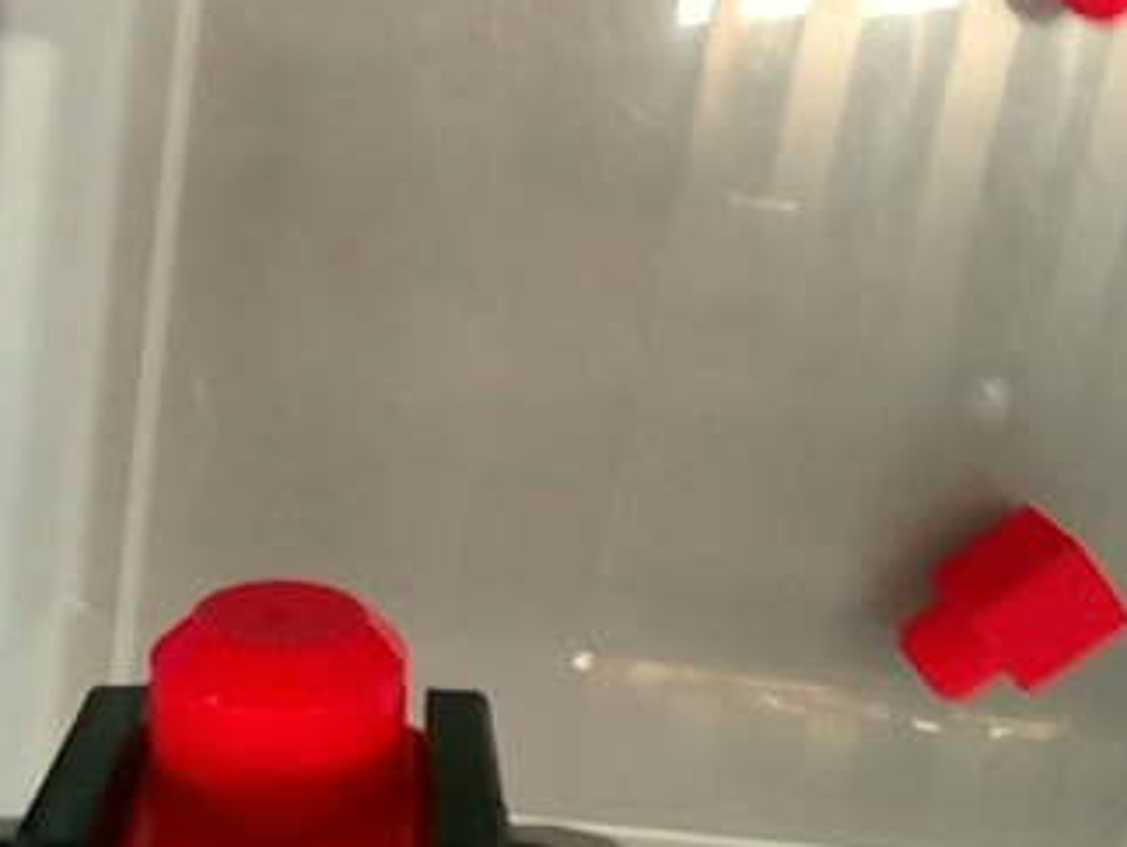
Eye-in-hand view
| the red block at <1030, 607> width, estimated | 5.7cm |
